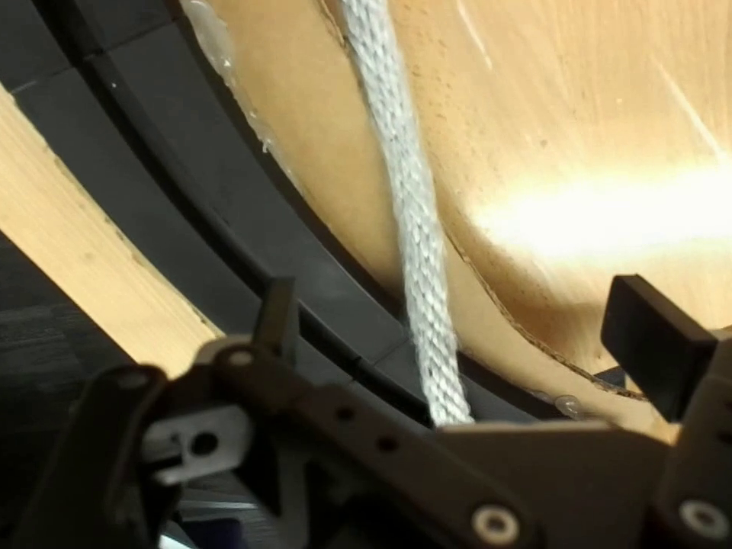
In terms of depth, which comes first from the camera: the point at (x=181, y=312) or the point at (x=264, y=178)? the point at (x=264, y=178)
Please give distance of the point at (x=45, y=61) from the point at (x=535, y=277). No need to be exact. approx. 10 inches
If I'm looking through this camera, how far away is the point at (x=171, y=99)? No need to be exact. approx. 8 inches
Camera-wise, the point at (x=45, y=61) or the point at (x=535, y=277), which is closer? the point at (x=45, y=61)
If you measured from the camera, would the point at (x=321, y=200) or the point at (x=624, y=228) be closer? the point at (x=321, y=200)
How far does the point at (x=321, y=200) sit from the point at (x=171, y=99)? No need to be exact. approx. 3 inches
